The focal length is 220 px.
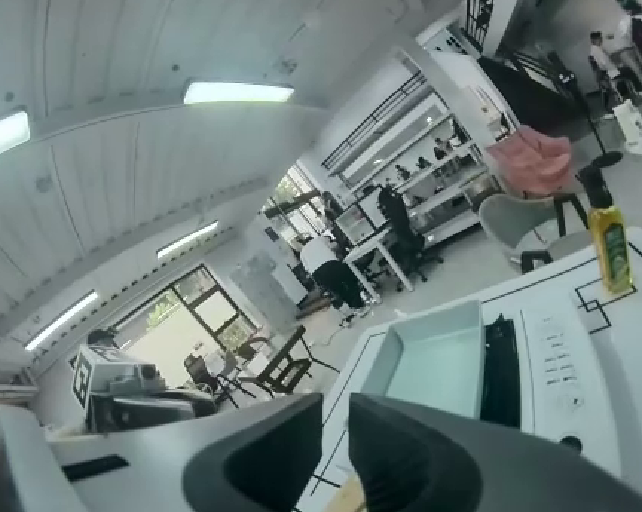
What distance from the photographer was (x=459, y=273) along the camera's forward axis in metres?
1.975

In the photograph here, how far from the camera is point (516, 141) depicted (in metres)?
1.820

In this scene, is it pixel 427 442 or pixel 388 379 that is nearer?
pixel 427 442

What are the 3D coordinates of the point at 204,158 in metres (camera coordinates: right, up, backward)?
(-1.468, 1.262, -2.628)

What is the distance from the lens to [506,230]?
2.811ft

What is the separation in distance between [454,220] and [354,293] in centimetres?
172.7

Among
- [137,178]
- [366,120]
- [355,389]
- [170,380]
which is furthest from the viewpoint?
[366,120]

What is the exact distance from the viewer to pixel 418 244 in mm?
2395

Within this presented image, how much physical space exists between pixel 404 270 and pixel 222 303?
11.994 feet

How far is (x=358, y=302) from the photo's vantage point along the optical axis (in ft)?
9.218

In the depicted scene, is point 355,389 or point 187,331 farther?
point 187,331

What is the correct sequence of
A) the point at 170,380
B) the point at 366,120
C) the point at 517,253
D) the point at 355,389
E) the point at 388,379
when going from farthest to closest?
the point at 366,120 > the point at 170,380 > the point at 517,253 > the point at 355,389 > the point at 388,379

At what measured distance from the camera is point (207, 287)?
4.371m

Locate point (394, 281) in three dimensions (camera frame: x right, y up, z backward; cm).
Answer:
(101.9, -33.9, -298.7)

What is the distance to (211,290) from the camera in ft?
14.364

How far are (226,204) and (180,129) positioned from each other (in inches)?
76.37

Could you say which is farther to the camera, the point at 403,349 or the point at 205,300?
the point at 205,300

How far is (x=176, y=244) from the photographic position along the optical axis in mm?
3196

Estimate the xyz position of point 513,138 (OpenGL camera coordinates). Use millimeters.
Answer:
(2032, 1352, -1847)

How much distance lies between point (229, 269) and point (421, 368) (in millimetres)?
4712

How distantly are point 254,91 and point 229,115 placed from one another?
2.282 feet

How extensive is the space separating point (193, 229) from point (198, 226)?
3.85 inches

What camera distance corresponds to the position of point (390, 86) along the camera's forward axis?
684.6 centimetres
